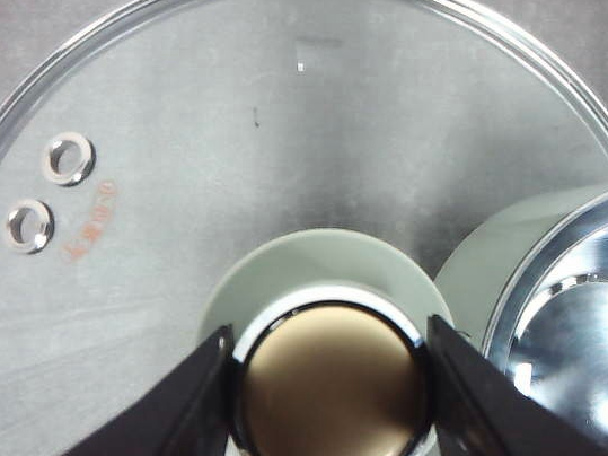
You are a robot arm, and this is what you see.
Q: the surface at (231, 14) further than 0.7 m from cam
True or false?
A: false
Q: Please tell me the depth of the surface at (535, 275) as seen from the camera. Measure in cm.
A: 24.9 cm
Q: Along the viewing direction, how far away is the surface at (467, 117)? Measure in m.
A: 0.395 m
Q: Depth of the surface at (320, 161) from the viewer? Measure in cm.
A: 39.3 cm
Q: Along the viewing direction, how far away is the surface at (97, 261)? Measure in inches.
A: 15.3 in
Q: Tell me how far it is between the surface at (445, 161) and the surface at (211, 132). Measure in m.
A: 0.182 m
